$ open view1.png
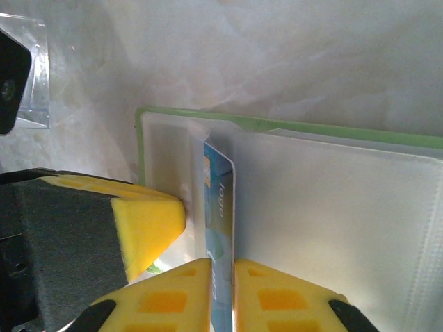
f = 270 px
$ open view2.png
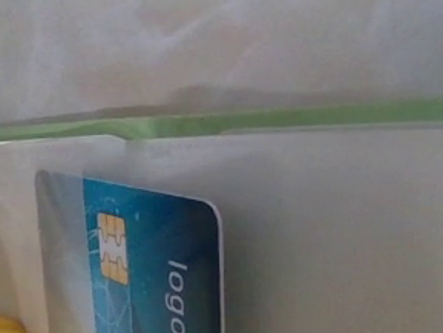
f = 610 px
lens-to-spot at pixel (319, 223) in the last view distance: 0.084 m
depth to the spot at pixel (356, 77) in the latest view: 0.080 m
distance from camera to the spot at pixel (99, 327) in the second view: 0.114 m
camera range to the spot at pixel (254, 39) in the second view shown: 0.089 m
